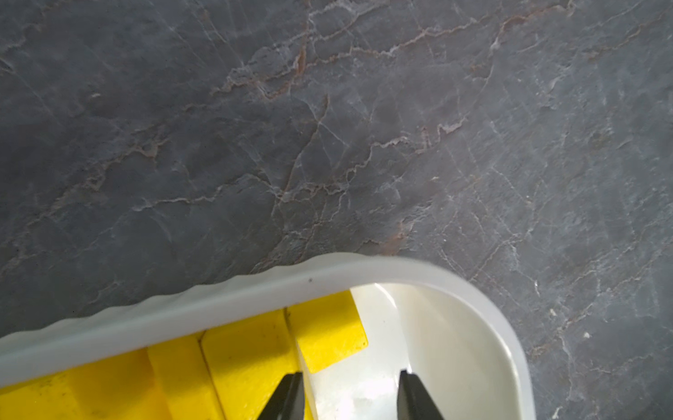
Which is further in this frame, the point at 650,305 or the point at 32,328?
the point at 650,305

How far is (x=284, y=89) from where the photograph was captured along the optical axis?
131 millimetres

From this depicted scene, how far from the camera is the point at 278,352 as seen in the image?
107 mm

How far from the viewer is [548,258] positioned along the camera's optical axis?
6.33 inches

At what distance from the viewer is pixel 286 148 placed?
133 millimetres

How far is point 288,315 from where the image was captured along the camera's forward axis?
11.2 centimetres

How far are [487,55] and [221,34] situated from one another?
0.399ft

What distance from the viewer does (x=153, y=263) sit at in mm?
126

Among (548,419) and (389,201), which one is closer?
(389,201)

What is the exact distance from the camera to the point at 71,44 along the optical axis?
117mm

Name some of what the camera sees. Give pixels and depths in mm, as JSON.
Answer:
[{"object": "single tub", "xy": [239, 296], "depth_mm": 69}]

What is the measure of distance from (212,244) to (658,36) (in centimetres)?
25.6

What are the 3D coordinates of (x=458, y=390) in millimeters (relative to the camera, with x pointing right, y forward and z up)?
(51, 122, -71)

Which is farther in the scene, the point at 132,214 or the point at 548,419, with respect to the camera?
the point at 548,419

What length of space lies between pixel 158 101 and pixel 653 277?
0.280 metres

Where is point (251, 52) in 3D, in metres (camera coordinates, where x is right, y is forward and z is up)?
(-0.034, 0.128, 0.060)

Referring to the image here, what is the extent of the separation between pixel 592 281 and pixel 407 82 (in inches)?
5.93

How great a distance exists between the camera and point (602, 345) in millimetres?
172
